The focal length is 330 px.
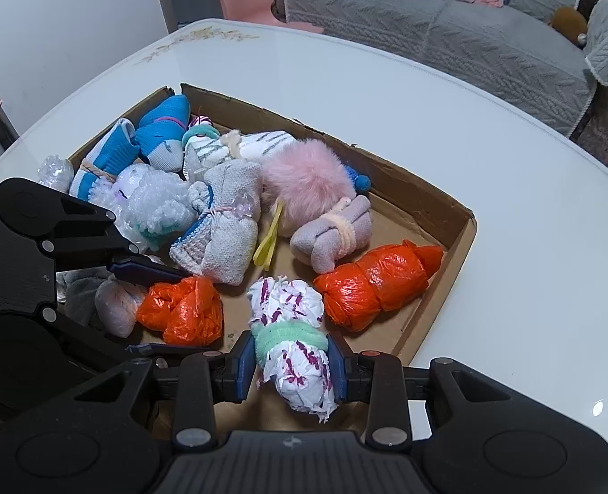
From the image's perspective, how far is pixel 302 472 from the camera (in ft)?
0.146

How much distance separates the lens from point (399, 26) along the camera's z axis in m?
0.786

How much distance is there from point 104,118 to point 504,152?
45.0 centimetres

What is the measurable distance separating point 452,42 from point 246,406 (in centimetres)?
99.8

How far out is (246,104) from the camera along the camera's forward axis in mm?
251

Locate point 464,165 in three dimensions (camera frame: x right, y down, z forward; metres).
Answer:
(0.145, -0.074, 0.264)

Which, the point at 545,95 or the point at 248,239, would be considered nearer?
the point at 248,239

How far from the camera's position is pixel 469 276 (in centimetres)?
20.5

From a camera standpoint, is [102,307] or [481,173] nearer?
[102,307]

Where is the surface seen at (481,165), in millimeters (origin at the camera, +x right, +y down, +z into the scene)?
(164, -77, 264)

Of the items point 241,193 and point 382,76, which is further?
point 382,76

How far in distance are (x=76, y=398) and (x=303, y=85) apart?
13.99 inches

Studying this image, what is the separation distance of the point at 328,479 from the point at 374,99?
1.106 ft

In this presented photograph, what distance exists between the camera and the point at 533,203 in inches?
9.40

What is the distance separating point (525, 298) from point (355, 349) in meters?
0.133

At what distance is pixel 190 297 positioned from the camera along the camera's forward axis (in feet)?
0.566

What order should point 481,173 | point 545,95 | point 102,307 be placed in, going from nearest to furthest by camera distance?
point 102,307, point 481,173, point 545,95

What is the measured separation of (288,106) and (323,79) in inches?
2.71

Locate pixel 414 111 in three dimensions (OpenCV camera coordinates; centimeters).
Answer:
(11.4, -13.9, 30.2)

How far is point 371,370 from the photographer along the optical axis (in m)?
0.092

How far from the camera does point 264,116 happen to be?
0.810ft

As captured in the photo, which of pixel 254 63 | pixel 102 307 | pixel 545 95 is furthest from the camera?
pixel 545 95

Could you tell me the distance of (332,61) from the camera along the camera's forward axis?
365 millimetres
